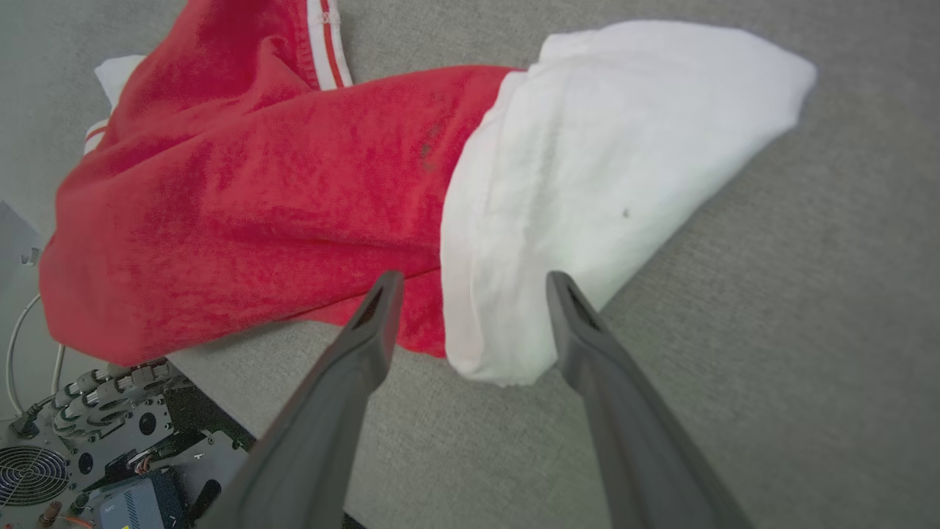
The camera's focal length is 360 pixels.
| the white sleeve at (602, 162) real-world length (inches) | 4.9 |
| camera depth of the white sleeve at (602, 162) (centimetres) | 10.2 |
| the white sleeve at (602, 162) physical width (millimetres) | 75 |
